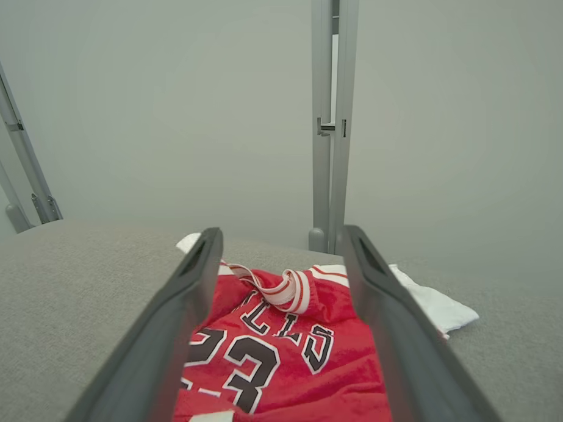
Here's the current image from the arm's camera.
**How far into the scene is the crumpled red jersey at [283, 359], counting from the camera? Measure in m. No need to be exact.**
0.24 m

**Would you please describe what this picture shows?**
A gripper's two dark, blurry fingers point towards a crumpled red jersey with white and black lettering, lying on a grey surface in front of pale panels with metal posts.

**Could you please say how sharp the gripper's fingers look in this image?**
Blurry and out of focus.

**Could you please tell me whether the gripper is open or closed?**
The gripper is open, with a clear gap between its two fingers.

